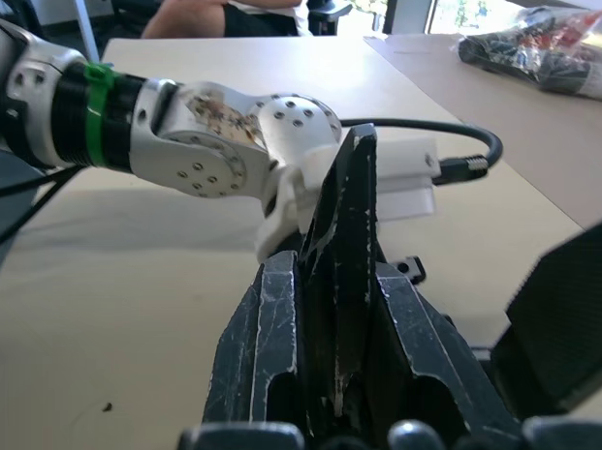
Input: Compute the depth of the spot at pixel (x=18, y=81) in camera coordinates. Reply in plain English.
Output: The depth is 7.6 in.
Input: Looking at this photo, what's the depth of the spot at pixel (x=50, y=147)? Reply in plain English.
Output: Looks like 8.1 in.
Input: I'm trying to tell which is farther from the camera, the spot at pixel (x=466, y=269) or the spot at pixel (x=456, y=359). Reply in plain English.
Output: It would be the spot at pixel (x=466, y=269).
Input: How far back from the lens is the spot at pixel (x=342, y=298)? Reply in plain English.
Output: Close to 2.8 in.
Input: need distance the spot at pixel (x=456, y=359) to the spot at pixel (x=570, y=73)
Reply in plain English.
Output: It comes to 22.0 in.
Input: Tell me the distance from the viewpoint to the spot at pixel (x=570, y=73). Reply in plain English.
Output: Roughly 18.5 in from the viewpoint.
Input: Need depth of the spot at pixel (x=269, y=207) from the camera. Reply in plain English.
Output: It's 8.2 in away.
